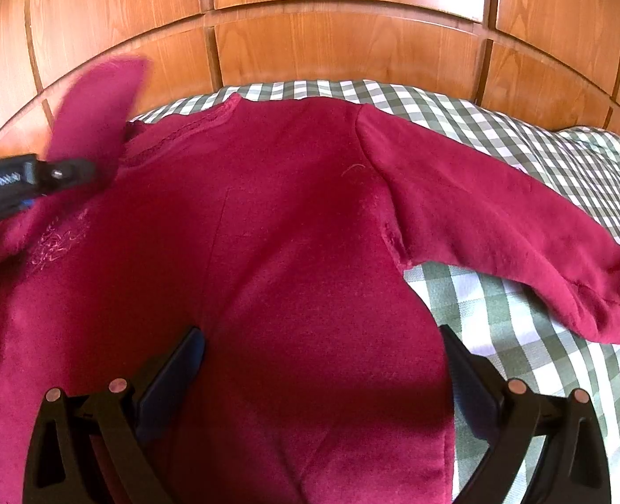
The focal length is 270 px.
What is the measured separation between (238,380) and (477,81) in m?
0.45

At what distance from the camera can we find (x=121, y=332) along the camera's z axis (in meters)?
0.10

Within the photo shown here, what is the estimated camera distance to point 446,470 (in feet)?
0.20

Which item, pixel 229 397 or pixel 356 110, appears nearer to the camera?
pixel 229 397

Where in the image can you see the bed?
(538, 143)

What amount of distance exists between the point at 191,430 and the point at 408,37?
1.410ft

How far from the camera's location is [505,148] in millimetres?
203

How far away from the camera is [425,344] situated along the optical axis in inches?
3.32

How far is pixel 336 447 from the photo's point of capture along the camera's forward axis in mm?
67

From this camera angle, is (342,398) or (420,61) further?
(420,61)

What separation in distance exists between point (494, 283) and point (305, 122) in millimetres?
167

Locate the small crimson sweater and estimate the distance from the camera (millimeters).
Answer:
(282,240), 120 millimeters

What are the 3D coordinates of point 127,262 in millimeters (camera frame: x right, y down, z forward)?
(-99, 6, 123)

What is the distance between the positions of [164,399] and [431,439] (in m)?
0.09

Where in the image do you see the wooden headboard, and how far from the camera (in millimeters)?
(339,23), 254 millimeters

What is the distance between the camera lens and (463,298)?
0.11 metres

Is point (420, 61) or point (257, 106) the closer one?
point (257, 106)

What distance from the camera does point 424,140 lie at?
172 mm

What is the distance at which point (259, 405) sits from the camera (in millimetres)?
79

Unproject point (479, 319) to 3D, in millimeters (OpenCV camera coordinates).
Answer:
(76, 31, 103)
